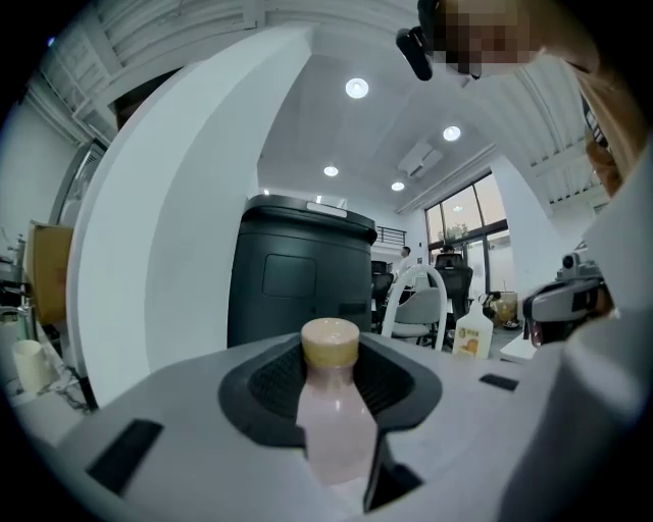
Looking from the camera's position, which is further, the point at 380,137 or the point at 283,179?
the point at 283,179

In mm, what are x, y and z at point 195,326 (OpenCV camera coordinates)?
(-204, 102, 184)

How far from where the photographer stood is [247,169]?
1.051 ft

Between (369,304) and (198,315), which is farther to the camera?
(369,304)

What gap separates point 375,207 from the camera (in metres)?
6.03

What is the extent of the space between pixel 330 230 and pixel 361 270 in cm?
17.6

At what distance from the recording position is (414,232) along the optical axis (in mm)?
5970

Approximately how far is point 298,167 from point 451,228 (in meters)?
5.77

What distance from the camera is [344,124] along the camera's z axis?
3.28 meters

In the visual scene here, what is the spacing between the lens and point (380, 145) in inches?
148.36

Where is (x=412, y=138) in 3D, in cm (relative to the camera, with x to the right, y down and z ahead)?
(238.9, -346.9, 333.3)

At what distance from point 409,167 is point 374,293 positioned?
4.57 m

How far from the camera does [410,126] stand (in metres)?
3.04

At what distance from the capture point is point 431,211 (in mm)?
5562

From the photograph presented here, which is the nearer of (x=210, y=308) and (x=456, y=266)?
(x=210, y=308)

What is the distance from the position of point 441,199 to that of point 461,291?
535.0 cm

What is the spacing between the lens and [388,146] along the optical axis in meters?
3.76

